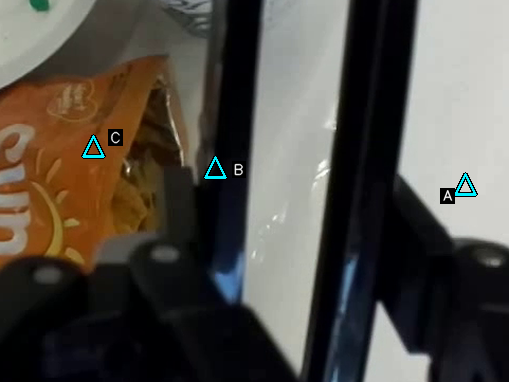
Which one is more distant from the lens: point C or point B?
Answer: point C
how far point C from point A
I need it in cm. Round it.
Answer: 16
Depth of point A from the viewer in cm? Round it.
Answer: 33
